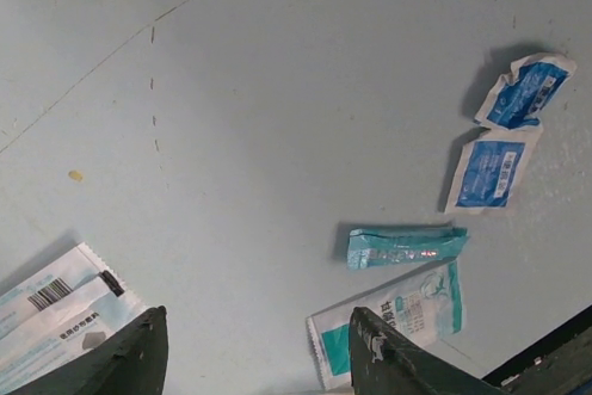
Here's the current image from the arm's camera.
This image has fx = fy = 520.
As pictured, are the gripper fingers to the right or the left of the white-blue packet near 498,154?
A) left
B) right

A

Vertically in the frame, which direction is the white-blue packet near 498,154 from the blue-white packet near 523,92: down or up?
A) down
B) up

A

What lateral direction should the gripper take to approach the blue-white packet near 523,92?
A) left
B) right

B

